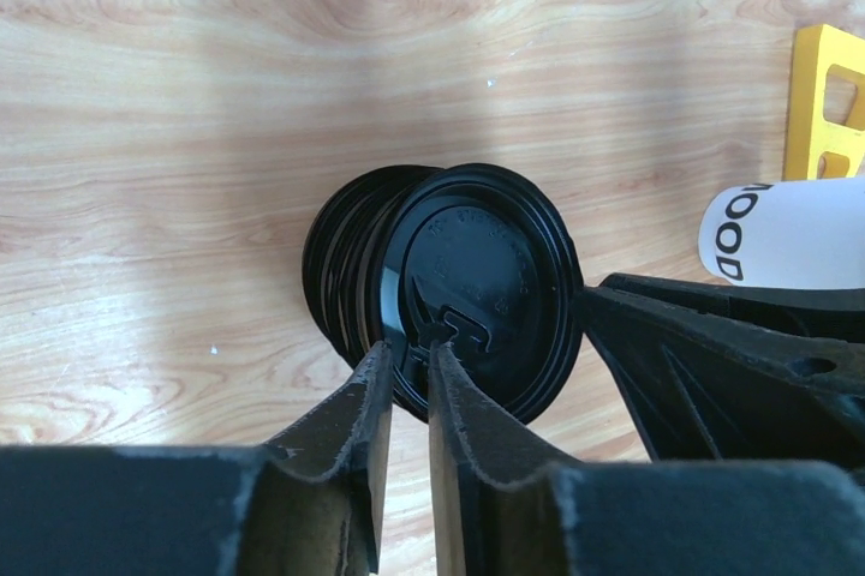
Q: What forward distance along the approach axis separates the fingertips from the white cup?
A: I'd say 11.5 cm.
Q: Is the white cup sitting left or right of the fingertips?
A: Right, judging by the image.
